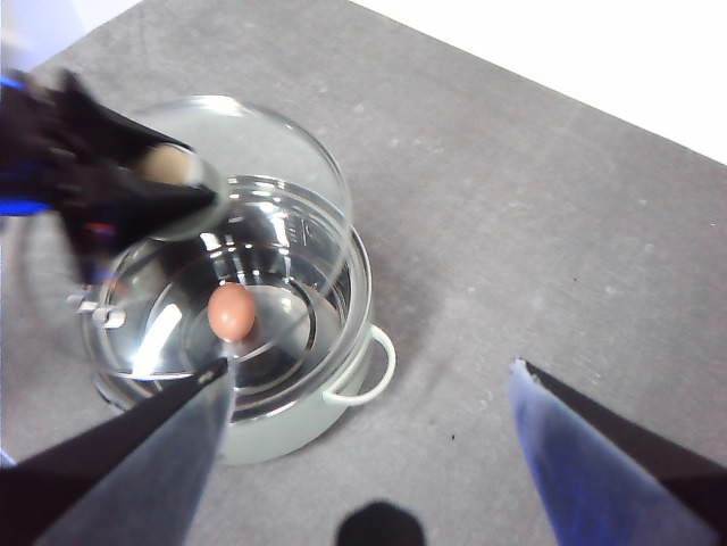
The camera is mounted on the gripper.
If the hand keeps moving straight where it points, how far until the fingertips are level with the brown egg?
29.9 cm

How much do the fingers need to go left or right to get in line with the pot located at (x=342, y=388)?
left 2.4 cm

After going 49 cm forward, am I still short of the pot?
no

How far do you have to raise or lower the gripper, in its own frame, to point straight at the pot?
down 16.4 cm

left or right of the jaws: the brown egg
left

